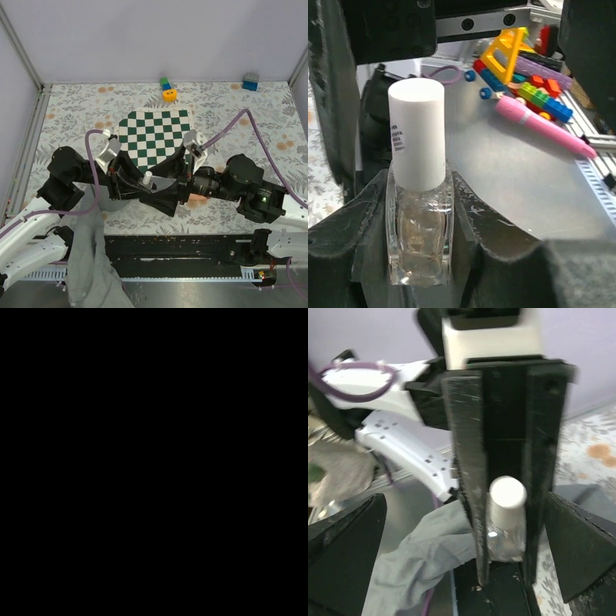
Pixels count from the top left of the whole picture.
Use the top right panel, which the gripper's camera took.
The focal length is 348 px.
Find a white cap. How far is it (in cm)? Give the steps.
Location: (416, 131)
Edges: (415, 77), (421, 191)
Size in pixels = √((421 − 415)² + (191 − 77)²) = 114 px
Physical size ≈ 3.3 cm
Depth = focal length × physical size / size in pixels = 348 × 3.3 / 114 = 10.1 cm
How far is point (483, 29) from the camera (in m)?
0.17
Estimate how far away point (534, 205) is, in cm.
61.5
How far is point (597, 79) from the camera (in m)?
0.12
